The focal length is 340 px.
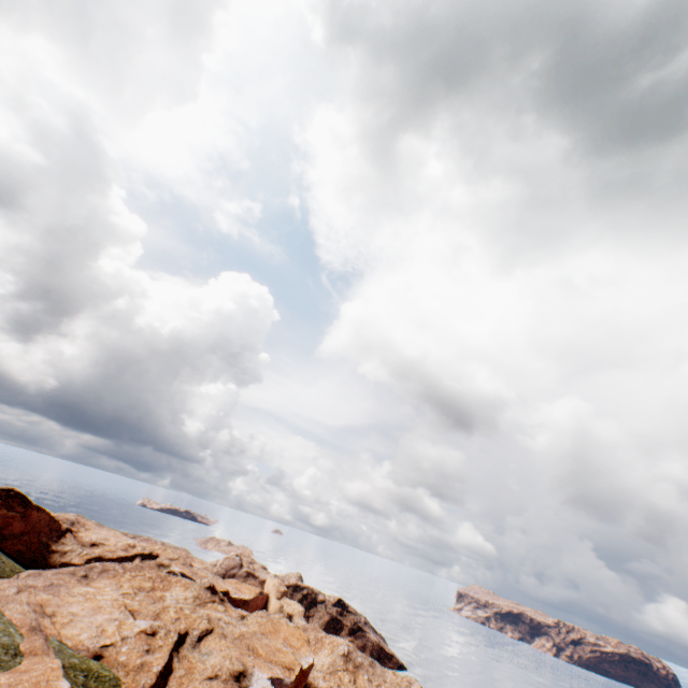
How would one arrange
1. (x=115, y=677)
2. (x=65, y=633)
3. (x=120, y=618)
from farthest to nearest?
(x=120, y=618), (x=65, y=633), (x=115, y=677)

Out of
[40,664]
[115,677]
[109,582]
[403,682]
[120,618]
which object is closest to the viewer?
[40,664]

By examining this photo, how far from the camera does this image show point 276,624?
51469 mm

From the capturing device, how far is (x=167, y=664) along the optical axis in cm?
3419

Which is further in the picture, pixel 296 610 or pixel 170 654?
pixel 296 610

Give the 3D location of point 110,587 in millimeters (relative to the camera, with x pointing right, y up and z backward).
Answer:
(-32922, -34285, -48438)

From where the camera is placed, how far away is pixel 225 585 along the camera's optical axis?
75.2m

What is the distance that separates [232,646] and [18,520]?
40499mm

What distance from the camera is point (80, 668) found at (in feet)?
94.7

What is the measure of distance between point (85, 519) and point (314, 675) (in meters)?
60.3

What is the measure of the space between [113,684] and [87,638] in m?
6.51

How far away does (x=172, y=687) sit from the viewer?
108ft

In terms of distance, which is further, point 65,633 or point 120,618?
point 120,618

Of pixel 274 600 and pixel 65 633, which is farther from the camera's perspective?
pixel 274 600

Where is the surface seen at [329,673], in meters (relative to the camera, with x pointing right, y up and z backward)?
(-2.43, -55.25, -57.69)

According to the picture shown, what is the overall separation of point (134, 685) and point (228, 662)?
863 cm

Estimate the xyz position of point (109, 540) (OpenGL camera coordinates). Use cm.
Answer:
(-4976, -4156, -7288)

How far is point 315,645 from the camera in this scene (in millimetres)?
63375

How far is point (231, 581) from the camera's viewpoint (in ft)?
257

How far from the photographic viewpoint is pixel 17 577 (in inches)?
1585

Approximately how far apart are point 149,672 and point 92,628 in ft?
26.9

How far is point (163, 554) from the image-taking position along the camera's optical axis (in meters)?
75.1

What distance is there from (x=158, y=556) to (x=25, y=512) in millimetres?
29243
